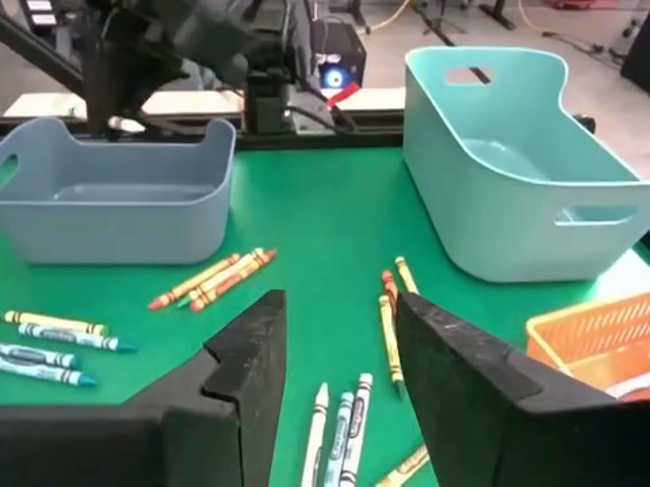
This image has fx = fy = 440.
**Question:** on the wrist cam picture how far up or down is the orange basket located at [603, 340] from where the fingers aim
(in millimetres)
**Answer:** 127 down

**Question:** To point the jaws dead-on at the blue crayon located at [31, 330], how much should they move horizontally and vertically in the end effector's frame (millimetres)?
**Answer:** 219 to the left, 123 down

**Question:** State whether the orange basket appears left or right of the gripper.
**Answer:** right

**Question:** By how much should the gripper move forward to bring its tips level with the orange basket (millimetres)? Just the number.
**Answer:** 180

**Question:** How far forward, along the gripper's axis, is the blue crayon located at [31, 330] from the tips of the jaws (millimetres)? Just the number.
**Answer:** 186

